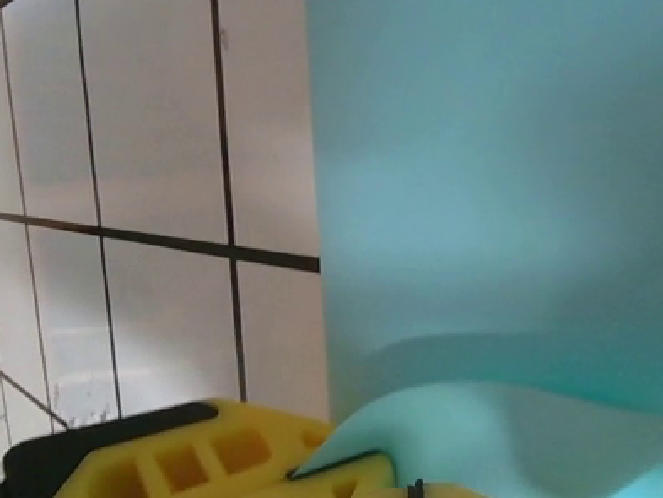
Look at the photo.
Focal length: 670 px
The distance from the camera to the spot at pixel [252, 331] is 19 centimeters.
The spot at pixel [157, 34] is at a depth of 21 centimeters.
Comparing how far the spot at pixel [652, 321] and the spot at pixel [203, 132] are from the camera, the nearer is the spot at pixel [652, 321].
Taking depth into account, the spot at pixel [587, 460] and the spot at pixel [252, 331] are 10 centimeters apart.
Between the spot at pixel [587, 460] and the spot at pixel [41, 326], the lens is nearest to the spot at pixel [587, 460].
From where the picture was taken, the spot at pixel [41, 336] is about 35 centimeters away.
